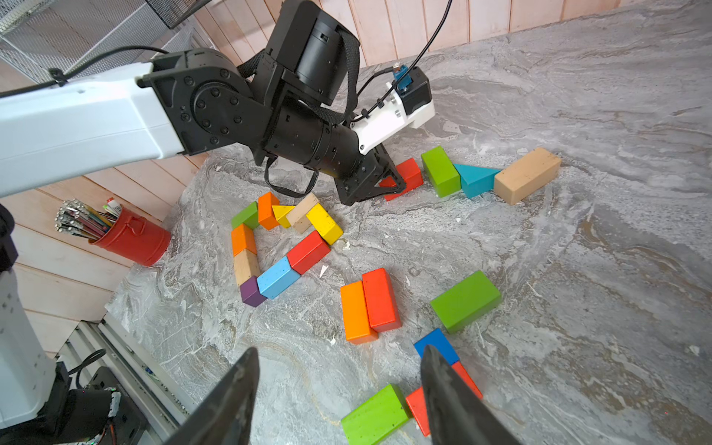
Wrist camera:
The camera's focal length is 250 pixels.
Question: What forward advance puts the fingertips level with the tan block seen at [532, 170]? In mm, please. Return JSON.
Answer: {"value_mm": 212}

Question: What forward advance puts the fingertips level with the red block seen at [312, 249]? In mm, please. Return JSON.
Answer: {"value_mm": 243}

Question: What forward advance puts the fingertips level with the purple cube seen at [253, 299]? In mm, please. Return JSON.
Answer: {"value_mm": 221}

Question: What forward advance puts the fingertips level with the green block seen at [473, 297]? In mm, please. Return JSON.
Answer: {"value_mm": 127}

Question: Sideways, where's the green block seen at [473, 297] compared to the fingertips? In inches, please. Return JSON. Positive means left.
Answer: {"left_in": -5.1}

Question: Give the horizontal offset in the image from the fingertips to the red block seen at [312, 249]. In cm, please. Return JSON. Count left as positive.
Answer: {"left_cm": 4.5}

